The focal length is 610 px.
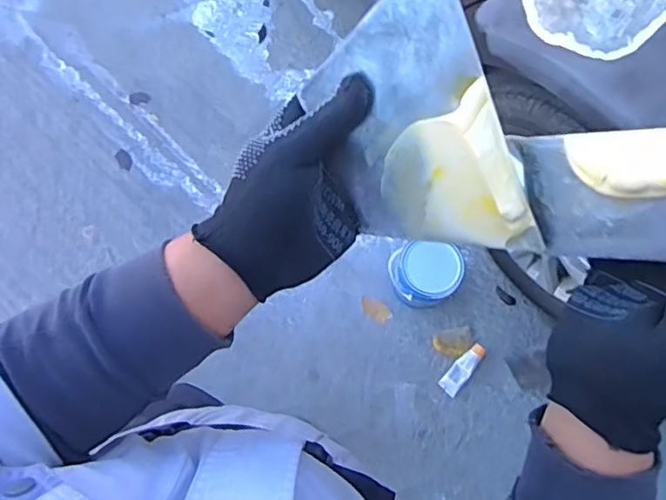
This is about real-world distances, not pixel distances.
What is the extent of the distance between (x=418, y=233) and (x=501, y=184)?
64mm

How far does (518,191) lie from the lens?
346 mm

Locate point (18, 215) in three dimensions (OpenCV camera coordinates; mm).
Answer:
(-796, -87, 1534)

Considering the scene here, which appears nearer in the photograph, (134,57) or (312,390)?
(312,390)

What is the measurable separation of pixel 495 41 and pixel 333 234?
0.808 meters

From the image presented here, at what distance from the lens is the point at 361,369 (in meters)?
1.461

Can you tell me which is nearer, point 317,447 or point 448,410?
point 317,447

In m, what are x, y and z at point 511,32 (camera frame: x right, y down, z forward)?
(0.301, -0.366, 1.019)

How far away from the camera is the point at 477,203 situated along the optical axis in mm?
359

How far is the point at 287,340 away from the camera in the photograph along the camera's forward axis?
4.987 feet

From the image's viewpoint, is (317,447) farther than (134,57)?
No

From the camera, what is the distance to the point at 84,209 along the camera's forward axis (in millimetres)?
1515

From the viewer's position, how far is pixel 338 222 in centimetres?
38.7

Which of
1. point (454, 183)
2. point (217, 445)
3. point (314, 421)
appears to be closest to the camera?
point (454, 183)

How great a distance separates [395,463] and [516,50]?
3.015 feet

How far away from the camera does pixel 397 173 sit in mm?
374

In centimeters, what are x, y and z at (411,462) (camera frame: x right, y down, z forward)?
(18.1, 49.0, 139.8)

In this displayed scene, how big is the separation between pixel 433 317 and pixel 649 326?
1.227 metres

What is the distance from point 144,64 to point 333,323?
2.816ft

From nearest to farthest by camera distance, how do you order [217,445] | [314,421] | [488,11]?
1. [217,445]
2. [488,11]
3. [314,421]

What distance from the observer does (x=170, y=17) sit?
1.686 m

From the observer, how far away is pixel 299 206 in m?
0.353

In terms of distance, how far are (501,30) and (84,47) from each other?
118.0cm
